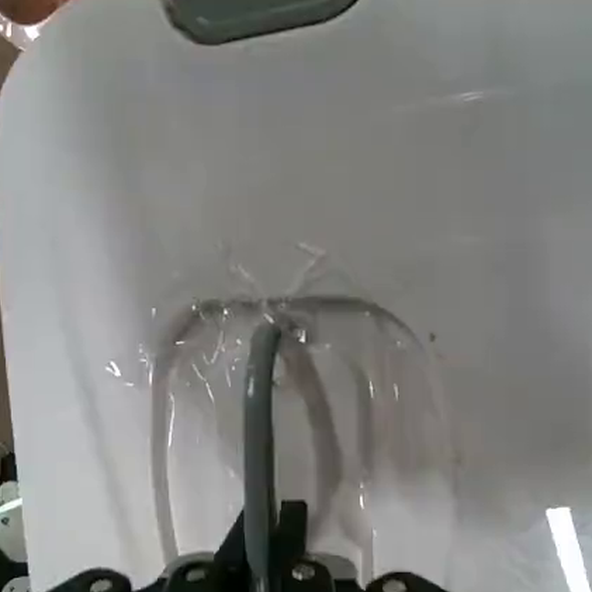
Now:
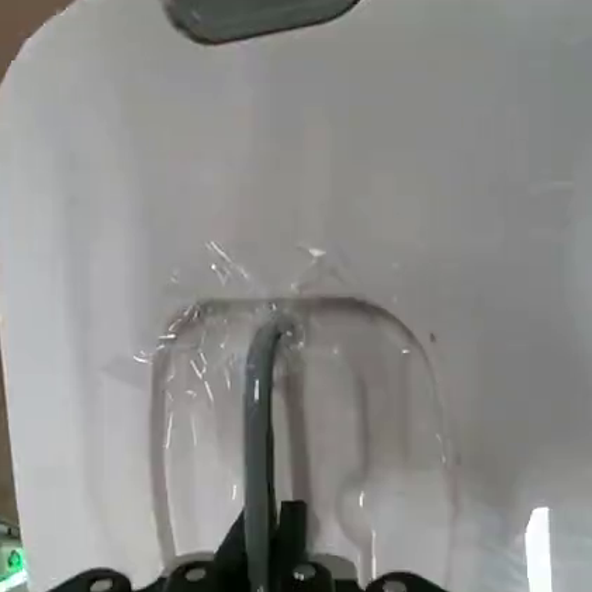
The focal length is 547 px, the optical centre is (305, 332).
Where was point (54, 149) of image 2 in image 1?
out of view
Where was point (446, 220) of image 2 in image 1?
out of view
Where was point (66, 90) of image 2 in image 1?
out of view
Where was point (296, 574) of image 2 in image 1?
on the gripper
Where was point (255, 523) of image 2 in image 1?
on the gripper
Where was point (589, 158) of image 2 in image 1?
out of view
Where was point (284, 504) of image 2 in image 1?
on the gripper
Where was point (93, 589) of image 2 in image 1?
on the gripper
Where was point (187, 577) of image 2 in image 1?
on the gripper
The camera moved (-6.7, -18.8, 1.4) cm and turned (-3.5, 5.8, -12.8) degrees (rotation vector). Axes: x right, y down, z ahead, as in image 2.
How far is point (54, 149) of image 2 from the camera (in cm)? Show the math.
Same point in image 1: out of view, so can't triangulate
Depth by eye ~ 19.0 cm
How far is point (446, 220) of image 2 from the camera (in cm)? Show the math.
Same point in image 1: out of view, so can't triangulate
Depth by eye ~ 15.5 cm
